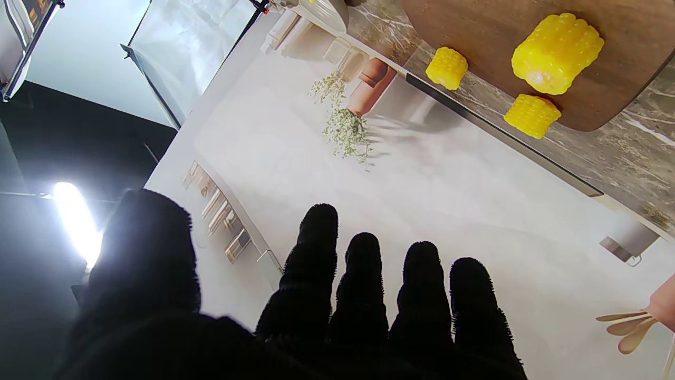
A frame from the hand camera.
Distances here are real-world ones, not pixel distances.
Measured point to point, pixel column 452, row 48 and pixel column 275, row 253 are 28.7in apart.
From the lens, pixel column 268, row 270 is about 35.0in away.
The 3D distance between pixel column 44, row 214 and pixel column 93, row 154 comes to 41.2in.
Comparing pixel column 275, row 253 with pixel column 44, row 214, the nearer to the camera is pixel column 275, row 253.
